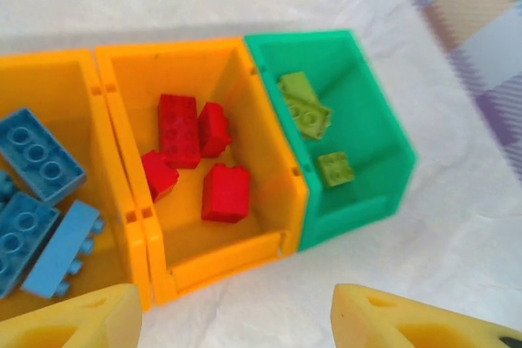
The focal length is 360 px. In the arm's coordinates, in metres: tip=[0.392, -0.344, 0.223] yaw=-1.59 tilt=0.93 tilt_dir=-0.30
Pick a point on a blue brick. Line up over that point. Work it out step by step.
Blue brick: at (45, 166)
Going straight down, the gripper lands at: (138, 320)
Error right in the picture ≈ -0.077 m
Error up in the picture ≈ 0.092 m
Picture right, in the arm's axes = (cos(yaw), sin(yaw)) = (cos(-1.59), sin(-1.59)) = (-0.019, -1.000)
Picture up, in the arm's axes = (-sin(yaw), cos(yaw)) = (1.000, -0.019)
Move = error right * picture right + error up * picture up = -0.077 * (-0.019, -1.000) + 0.092 * (1.000, -0.019) = (0.093, 0.075) m
Goal = tip + move = (0.392, -0.344) + (0.093, 0.075) = (0.485, -0.269) m
Distance to move = sqrt(0.093^2 + 0.075^2) = 0.119 m
Lined up before moving (within 0.02 m)? 0.119 >= 0.02, so no
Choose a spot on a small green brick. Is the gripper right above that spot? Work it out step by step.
Small green brick: at (336, 171)
Going straight down, the gripper lands at: (138, 320)
Error right in the picture ≈ 0.169 m
Error up in the picture ≈ 0.132 m
Picture right, in the arm's axes = (cos(yaw), sin(yaw)) = (cos(-1.59), sin(-1.59)) = (-0.019, -1.000)
Picture up, in the arm's axes = (-sin(yaw), cos(yaw)) = (1.000, -0.019)
Move = error right * picture right + error up * picture up = 0.169 * (-0.019, -1.000) + 0.132 * (1.000, -0.019) = (0.129, -0.172) m
Goal = tip + move = (0.392, -0.344) + (0.129, -0.172) = (0.521, -0.516) m
Distance to move = sqrt(0.129^2 + (-0.172)^2) = 0.215 m
Lined up (within 0.02 m)? 0.215 >= 0.02, so no
